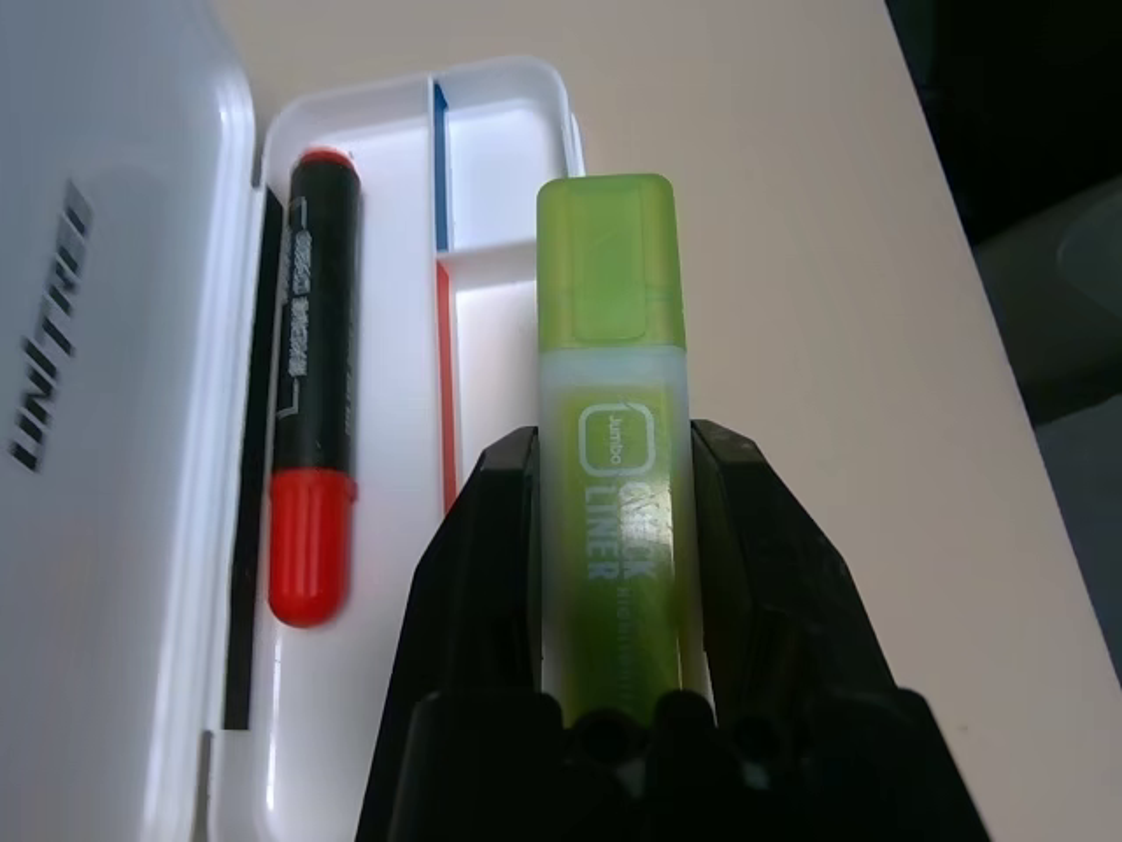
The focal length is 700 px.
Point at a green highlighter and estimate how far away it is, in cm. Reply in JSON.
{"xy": [621, 606], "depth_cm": 9.7}
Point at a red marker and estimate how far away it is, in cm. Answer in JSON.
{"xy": [312, 490], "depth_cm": 15.1}
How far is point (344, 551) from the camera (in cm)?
15.4
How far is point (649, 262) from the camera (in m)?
0.11
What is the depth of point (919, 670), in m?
0.14
